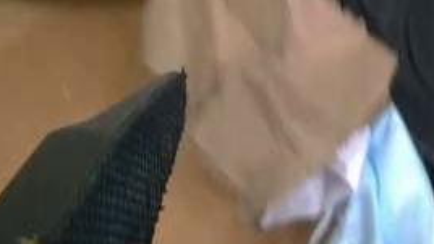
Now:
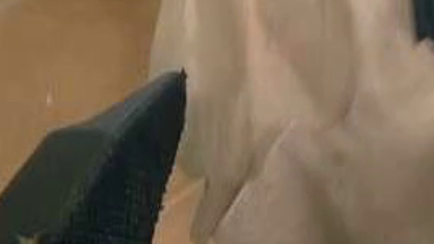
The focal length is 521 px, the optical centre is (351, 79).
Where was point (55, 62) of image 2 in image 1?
[68, 64]
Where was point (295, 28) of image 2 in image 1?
out of view
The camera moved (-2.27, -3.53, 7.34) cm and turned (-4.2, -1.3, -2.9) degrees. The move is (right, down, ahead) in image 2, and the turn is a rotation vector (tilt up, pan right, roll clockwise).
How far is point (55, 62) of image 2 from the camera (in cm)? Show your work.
Match in image 1: (68, 64)
Lens distortion: small
Without the rotation = (68, 64) rotated by (4.2, 1.3, 2.9) degrees = (84, 12)
Disparity in y = 12 - 62 = -50 px
Pixels from centre = 12 - 79 = -67 px
Depth = (focal length × move down - pixels from centre × move ahead) / disparity = (521 × (-3.53) - (-67) × 7.34) / (-50) = (-1839.13 - (-491.78)) / (-50) = -1347.35 / (-50) = 26.9 cm
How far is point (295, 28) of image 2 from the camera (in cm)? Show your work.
Match in image 1: out of view, so can't triangulate
Estimated depth ≈ 15.5 cm
